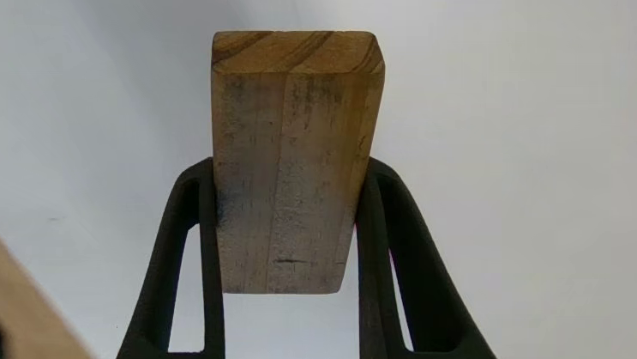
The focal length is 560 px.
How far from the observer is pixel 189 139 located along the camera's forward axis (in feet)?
0.973

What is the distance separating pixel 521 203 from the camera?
1.135 feet

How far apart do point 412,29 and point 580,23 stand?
0.282 ft

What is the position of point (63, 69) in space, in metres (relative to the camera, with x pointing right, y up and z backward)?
(-0.132, 0.058, -0.272)

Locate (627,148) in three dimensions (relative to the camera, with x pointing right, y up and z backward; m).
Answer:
(0.171, 0.017, -0.342)

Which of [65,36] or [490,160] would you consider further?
[490,160]

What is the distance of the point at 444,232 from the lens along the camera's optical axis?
13.57 inches

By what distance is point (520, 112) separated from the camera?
32.3 centimetres

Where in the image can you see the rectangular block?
(291, 154)

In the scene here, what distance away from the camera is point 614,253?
37.1cm

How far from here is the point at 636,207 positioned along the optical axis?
35.9 centimetres

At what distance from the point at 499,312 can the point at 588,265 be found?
0.196 ft

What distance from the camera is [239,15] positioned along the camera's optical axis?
277 mm

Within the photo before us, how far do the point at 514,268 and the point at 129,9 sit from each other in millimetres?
273

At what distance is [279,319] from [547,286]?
0.557 feet

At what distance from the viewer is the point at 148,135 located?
292 mm

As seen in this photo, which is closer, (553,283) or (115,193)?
(115,193)

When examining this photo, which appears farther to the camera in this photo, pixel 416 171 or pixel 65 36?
pixel 416 171
